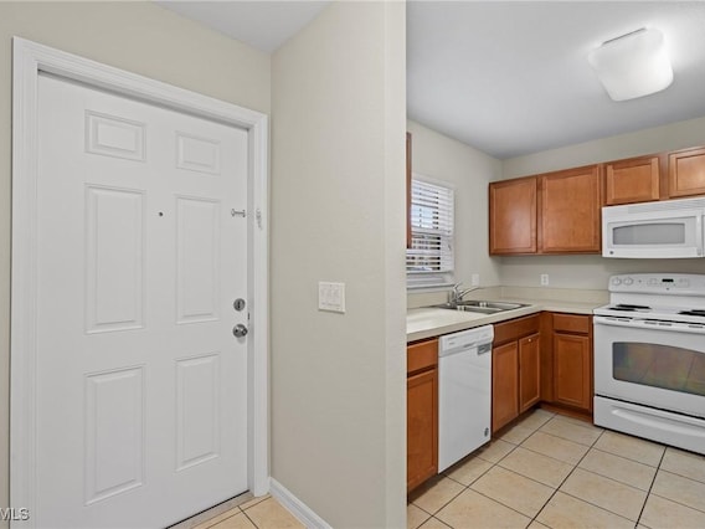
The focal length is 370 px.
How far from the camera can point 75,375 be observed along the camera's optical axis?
4.77ft

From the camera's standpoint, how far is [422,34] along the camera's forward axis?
1902mm

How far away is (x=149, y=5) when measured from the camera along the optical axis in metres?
1.59

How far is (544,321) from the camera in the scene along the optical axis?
3.18m

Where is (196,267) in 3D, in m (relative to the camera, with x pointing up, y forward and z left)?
(-0.02, 1.79, 0.77)

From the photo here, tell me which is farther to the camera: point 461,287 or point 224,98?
point 461,287

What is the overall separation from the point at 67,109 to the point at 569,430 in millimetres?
3628

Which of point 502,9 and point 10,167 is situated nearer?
point 10,167

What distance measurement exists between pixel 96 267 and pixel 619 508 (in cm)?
275

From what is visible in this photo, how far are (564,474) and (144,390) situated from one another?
2355 millimetres

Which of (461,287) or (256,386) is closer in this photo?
(256,386)

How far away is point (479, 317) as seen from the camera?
2406mm

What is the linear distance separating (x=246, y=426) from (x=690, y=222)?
10.9 feet

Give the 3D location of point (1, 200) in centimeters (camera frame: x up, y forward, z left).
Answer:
(23, 126, 125)

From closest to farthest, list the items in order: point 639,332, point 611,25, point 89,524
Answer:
point 89,524 < point 611,25 < point 639,332

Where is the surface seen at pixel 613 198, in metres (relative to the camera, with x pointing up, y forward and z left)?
(0.55, 3.14, -2.18)

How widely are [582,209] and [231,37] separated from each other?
122 inches

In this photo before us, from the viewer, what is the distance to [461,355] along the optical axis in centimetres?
217

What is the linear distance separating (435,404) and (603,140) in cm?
303

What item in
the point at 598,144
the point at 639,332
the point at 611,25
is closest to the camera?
the point at 611,25

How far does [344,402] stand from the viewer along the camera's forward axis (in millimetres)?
1592

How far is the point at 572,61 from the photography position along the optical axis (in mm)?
2168

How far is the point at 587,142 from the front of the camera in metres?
3.54
